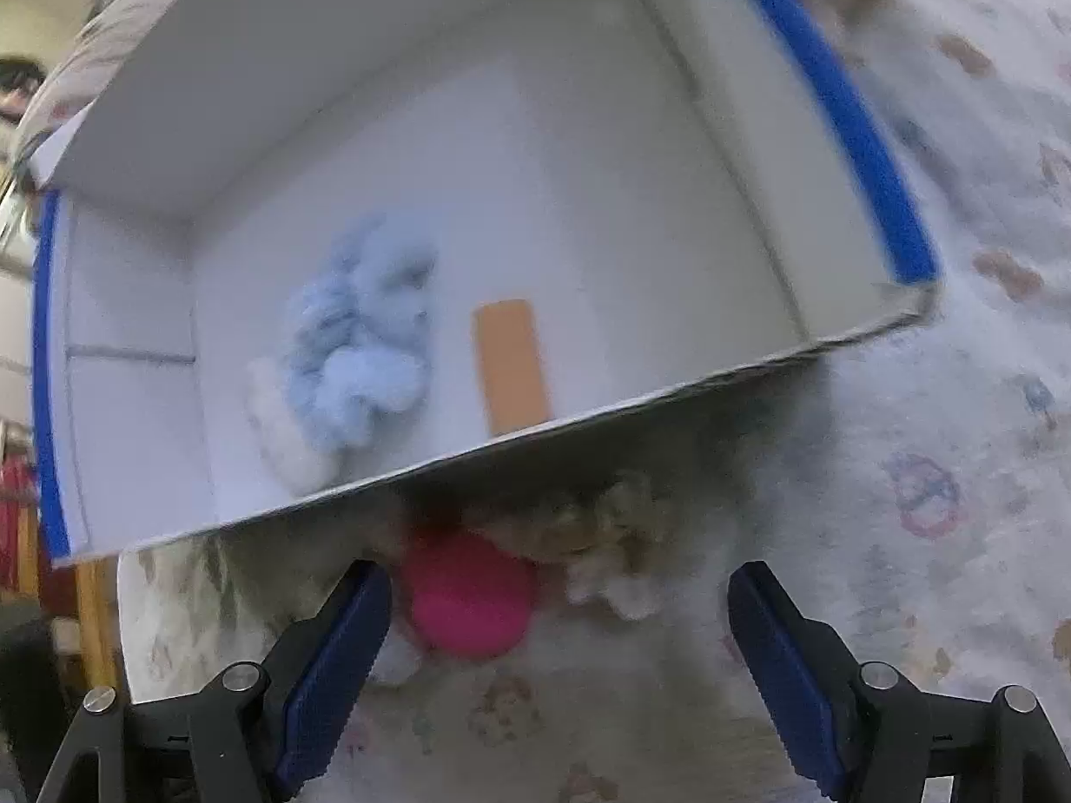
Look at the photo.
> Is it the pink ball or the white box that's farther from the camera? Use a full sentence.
Ranking the pink ball and the white box by depth, the farther comes out as the white box.
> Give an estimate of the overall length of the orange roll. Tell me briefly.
Physically, the orange roll is about 5.0 cm in length.
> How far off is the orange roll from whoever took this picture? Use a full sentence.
The picture puts the orange roll at a depth of 20.0 cm.
